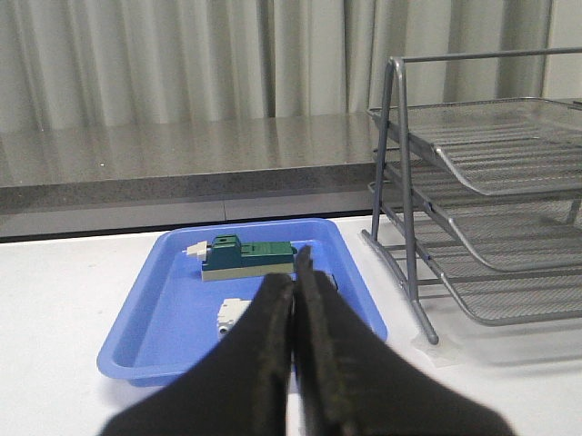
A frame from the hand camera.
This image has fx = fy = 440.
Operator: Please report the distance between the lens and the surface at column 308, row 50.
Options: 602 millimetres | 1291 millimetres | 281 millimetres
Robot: 1291 millimetres
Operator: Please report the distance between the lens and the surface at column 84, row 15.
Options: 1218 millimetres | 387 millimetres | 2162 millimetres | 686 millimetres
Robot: 1218 millimetres
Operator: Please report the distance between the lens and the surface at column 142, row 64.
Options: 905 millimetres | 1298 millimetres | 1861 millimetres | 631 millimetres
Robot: 1298 millimetres
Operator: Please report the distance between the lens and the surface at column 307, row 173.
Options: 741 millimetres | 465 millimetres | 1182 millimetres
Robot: 741 millimetres
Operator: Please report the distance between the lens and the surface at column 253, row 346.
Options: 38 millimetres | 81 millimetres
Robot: 81 millimetres
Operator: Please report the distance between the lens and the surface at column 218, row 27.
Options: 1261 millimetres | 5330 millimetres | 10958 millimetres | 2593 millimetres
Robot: 1261 millimetres
